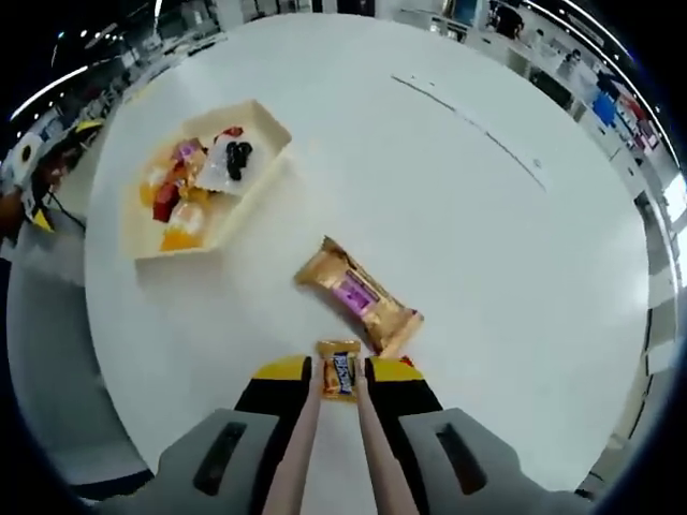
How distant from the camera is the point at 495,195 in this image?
0.19 m

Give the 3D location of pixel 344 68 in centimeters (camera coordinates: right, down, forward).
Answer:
(0.7, -33.3, 29.3)

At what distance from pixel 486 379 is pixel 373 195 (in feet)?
0.58

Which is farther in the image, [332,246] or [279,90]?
[279,90]

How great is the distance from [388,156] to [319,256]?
4.95 inches

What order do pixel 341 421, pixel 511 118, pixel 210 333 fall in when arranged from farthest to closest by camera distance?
1. pixel 511 118
2. pixel 210 333
3. pixel 341 421

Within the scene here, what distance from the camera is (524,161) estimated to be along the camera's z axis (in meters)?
0.21

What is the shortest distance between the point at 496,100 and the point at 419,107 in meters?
0.21

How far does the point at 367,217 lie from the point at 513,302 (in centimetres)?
14.6

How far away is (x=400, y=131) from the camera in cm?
21.9

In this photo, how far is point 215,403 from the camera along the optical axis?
0.13 meters

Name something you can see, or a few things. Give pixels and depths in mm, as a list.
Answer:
- tray [263, 129]: 206 mm
- small orange snack packet [340, 372]: 123 mm
- desk [515, 268]: 159 mm
- bigger gold-wrapped bar [360, 297]: 140 mm

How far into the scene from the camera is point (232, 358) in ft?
0.47

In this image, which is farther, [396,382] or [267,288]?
[267,288]

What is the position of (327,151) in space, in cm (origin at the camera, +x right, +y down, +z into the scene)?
(-1.2, -10.7, 20.8)

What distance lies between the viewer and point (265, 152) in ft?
0.66

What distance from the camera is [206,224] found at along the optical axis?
172mm

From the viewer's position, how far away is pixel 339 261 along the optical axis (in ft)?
0.50
